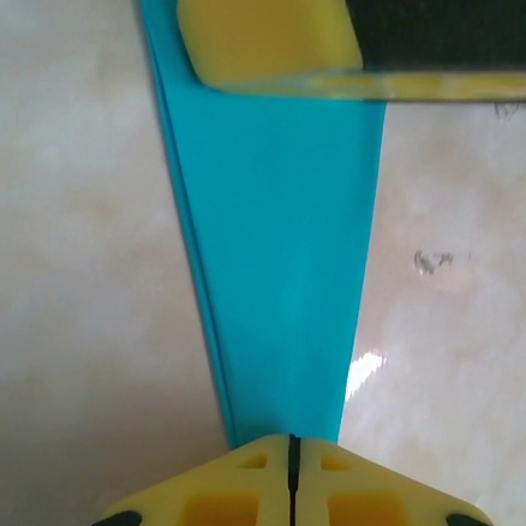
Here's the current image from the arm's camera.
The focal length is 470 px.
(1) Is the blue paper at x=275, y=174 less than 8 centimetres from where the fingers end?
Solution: yes
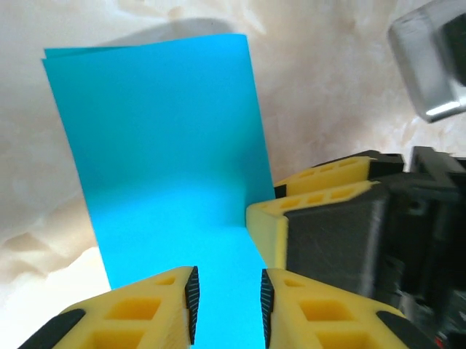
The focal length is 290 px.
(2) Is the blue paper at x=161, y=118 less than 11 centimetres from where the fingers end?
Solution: yes
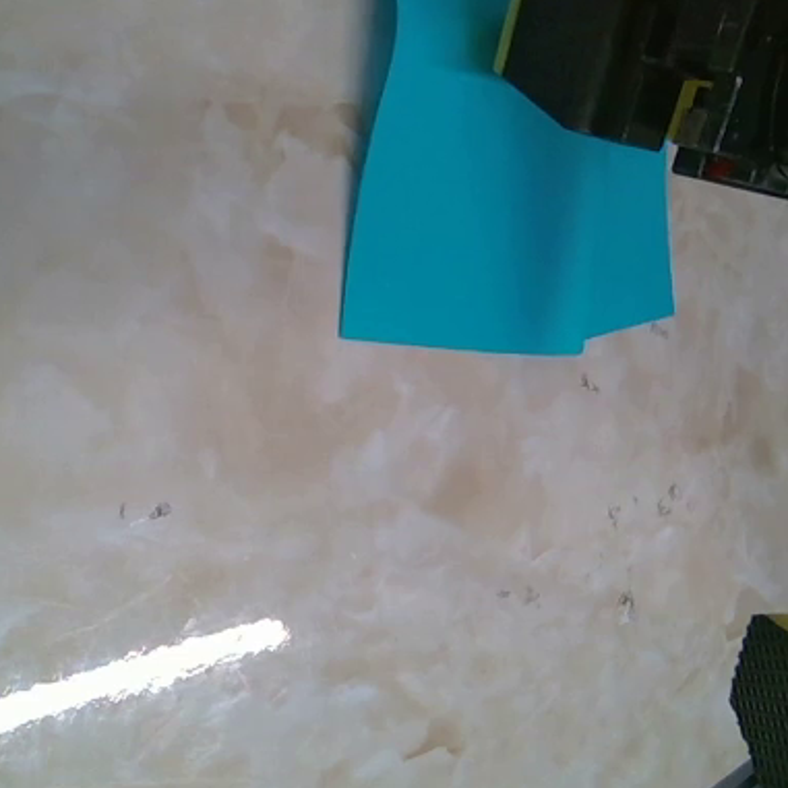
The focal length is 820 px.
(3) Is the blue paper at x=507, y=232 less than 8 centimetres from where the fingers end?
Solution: no
